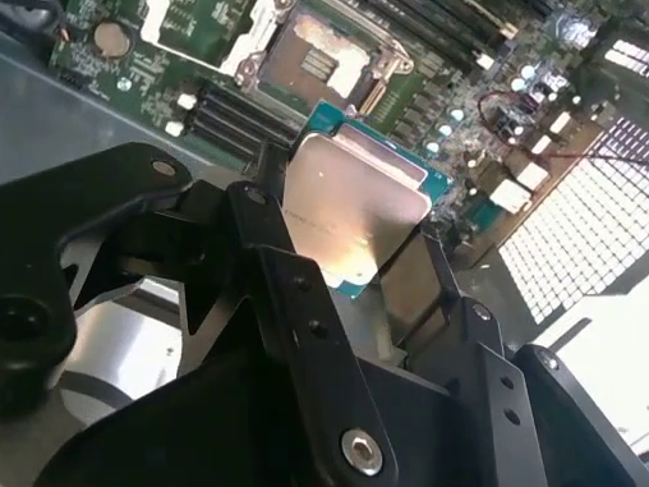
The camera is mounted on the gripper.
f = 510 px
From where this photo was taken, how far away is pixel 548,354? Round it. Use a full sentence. In this image, the depth of pixel 548,354 is roughly 0.11 m.
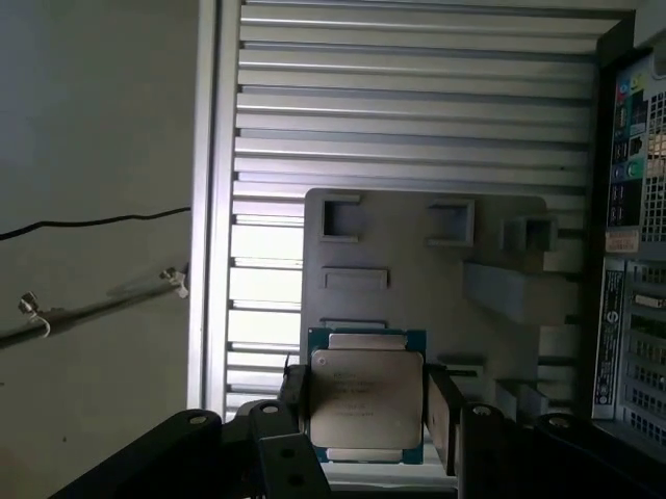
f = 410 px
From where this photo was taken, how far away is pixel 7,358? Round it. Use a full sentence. In this image, the depth of pixel 7,358 is roughly 1.25 m.
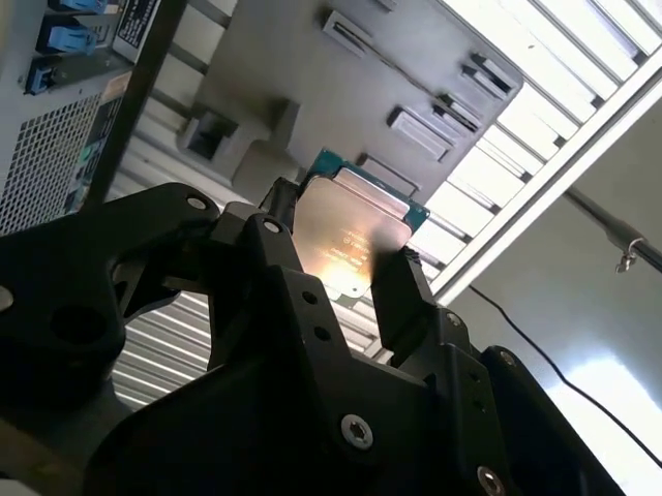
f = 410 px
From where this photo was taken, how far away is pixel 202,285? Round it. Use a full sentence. In this image, the depth of pixel 202,285 is roughly 0.10 m.
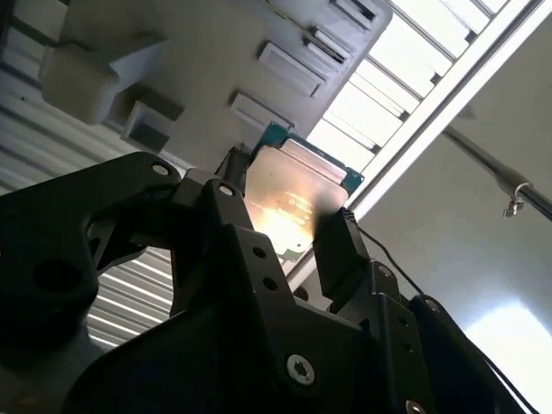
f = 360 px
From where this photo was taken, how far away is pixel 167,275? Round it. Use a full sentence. In this image, the depth of pixel 167,275 is roughly 0.43 m.
